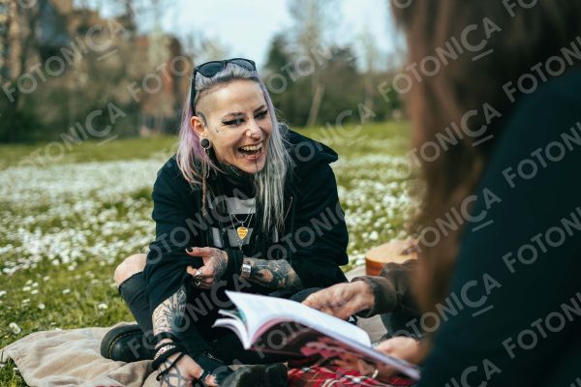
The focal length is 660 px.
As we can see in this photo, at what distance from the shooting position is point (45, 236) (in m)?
8.21

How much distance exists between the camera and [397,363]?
159cm

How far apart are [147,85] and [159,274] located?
33797 millimetres

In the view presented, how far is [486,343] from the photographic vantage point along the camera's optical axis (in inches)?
50.1

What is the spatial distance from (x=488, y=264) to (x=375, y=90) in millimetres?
37396

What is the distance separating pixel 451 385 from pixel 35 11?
104 feet

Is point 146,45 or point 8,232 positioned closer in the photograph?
point 8,232

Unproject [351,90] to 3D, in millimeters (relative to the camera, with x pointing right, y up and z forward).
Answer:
(3500, 5964, 38031)

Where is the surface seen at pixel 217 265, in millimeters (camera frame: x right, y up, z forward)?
(-335, -331, 3016)

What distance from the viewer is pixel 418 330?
276 cm

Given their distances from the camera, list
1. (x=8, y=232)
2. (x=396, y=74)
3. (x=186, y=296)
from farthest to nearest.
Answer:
(x=8, y=232) > (x=186, y=296) > (x=396, y=74)

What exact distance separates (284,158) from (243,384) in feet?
3.85

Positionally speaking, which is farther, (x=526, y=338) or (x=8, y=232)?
(x=8, y=232)

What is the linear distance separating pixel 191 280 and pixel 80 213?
7.32 metres

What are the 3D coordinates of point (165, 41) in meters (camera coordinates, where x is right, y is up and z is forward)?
(-6.95, 8.45, 36.44)

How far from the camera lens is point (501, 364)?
1297 mm

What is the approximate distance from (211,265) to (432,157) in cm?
174

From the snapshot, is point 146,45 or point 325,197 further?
point 146,45

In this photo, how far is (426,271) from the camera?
1518 millimetres

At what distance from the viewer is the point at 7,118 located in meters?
29.0

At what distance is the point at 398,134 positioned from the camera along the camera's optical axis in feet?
5.16

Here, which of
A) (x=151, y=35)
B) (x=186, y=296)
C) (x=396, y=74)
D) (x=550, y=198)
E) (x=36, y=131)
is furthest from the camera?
(x=151, y=35)

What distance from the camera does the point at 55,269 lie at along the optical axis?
636 cm
